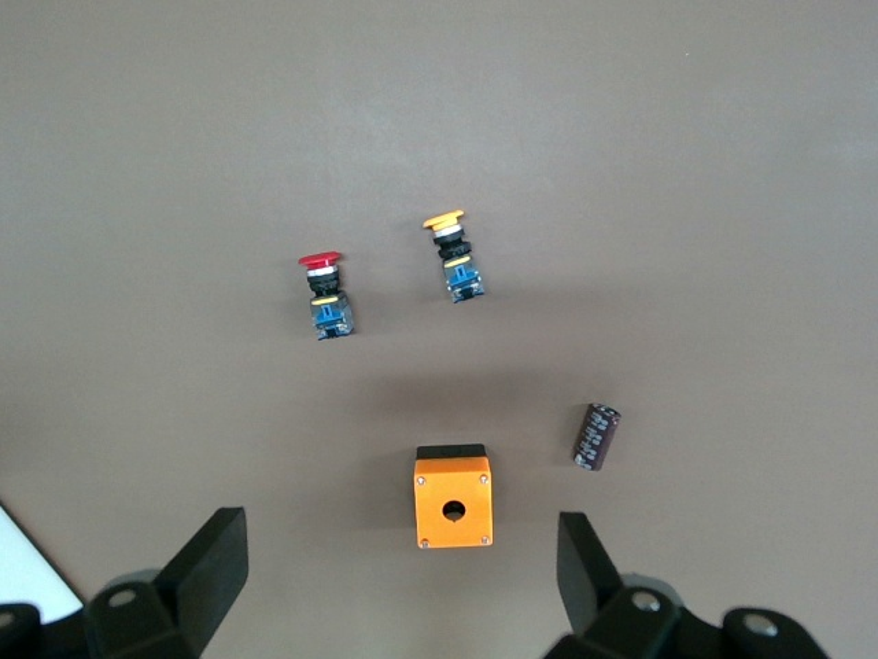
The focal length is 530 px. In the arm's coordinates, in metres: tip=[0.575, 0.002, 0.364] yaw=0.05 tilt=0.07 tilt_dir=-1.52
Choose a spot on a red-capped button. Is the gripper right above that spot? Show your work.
Red-capped button: at (325, 295)
Where the gripper would land: (427, 324)
Gap right in the image ≈ -0.092 m
Gap up in the image ≈ 0.033 m
Image right, in the arm's axes = (cos(yaw), sin(yaw)) = (cos(0.05), sin(0.05)) = (0.999, 0.050)
Image up, in the arm's axes = (-sin(yaw), cos(yaw)) = (-0.050, 0.999)
Move = gap right × image right + gap up × image up = -0.092 × (0.999, 0.050) + 0.033 × (-0.050, 0.999) = (-0.094, 0.028) m
New position = tip + move = (0.575, 0.002) + (-0.094, 0.028) = (0.481, 0.030) m
Distance to move = √((-0.094)² + 0.028²) = 0.098 m
Lined up (within 0.02 m)? 0.098 ≥ 0.02, so no
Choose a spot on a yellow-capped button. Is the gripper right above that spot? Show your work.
Yellow-capped button: at (456, 257)
Where the gripper would land: (427, 324)
Gap right in the image ≈ 0.027 m
Gap up in the image ≈ 0.067 m
Image right, in the arm's axes = (cos(yaw), sin(yaw)) = (cos(0.05), sin(0.05)) = (0.999, 0.050)
Image up, in the arm's axes = (-sin(yaw), cos(yaw)) = (-0.050, 0.999)
Move = gap right × image right + gap up × image up = 0.027 × (0.999, 0.050) + 0.067 × (-0.050, 0.999) = (0.024, 0.068) m
New position = tip + move = (0.575, 0.002) + (0.024, 0.068) = (0.599, 0.070) m
Distance to move = √(0.024² + 0.068²) = 0.072 m
Lined up (within 0.02 m)? 0.072 ≥ 0.02, so no
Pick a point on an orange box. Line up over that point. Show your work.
Orange box: at (450, 503)
Where the gripper would land: (427, 324)
Gap right in the image ≈ 0.020 m
Gap up in the image ≈ -0.171 m
Image right, in the arm's axes = (cos(yaw), sin(yaw)) = (cos(0.05), sin(0.05)) = (0.999, 0.050)
Image up, in the arm's axes = (-sin(yaw), cos(yaw)) = (-0.050, 0.999)
Move = gap right × image right + gap up × image up = 0.020 × (0.999, 0.050) + (-0.171) × (-0.050, 0.999) = (0.029, -0.170) m
New position = tip + move = (0.575, 0.002) + (0.029, -0.170) = (0.604, -0.168) m
Distance to move = √(0.029² + (-0.170)²) = 0.172 m
Lined up before moving (within 0.02 m)? 0.172 ≥ 0.02, so no
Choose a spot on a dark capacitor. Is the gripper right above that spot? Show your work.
Dark capacitor: at (597, 435)
Where the gripper would land: (427, 324)
Gap right in the image ≈ 0.167 m
Gap up in the image ≈ -0.110 m
Image right, in the arm's axes = (cos(yaw), sin(yaw)) = (cos(0.05), sin(0.05)) = (0.999, 0.050)
Image up, in the arm's axes = (-sin(yaw), cos(yaw)) = (-0.050, 0.999)
Move = gap right × image right + gap up × image up = 0.167 × (0.999, 0.050) + (-0.110) × (-0.050, 0.999) = (0.172, -0.102) m
New position = tip + move = (0.575, 0.002) + (0.172, -0.102) = (0.747, -0.100) m
Distance to move = √(0.172² + (-0.102)²) = 0.200 m
Lined up (within 0.02 m)? 0.200 ≥ 0.02, so no
